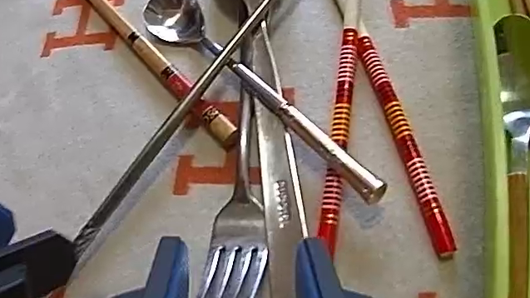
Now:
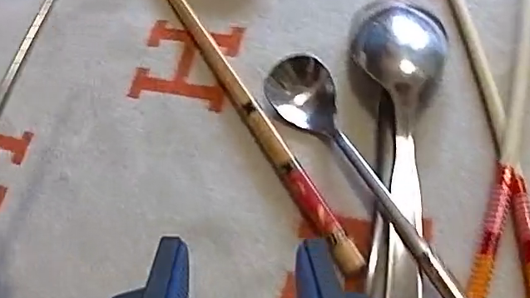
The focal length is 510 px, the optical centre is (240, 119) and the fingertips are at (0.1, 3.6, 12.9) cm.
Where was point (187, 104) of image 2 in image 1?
[87, 49]
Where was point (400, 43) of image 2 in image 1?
out of view
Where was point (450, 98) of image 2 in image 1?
out of view
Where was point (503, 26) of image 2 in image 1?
out of view
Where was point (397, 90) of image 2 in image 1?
out of view
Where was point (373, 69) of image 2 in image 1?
out of view
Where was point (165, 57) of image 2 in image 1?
[67, 19]
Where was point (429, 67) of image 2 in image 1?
out of view
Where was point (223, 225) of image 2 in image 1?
[125, 131]
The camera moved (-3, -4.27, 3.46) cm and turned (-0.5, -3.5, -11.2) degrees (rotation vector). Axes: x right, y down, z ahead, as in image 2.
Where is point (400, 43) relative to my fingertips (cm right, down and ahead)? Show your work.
In image 1: out of view, so can't triangulate
Estimated depth ~ 18.8 cm
Right of the camera ~ 6.2 cm
Down from the camera ~ -2.9 cm
Offset = (right, down, depth) - fingertips = (6.2, -2.9, 18.8) - (0.1, 3.6, 12.9) = (6.1, -6.5, 5.9) cm
Would closing now pinch that exact spot? no
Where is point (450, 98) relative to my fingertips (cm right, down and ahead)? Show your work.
In image 1: out of view, so can't triangulate
Estimated depth ~ 18.5 cm
Right of the camera ~ 8.1 cm
Down from the camera ~ -0.8 cm
Offset = (right, down, depth) - fingertips = (8.1, -0.8, 18.5) - (0.1, 3.6, 12.9) = (8.0, -4.4, 5.6) cm
Would closing now pinch that exact spot? no
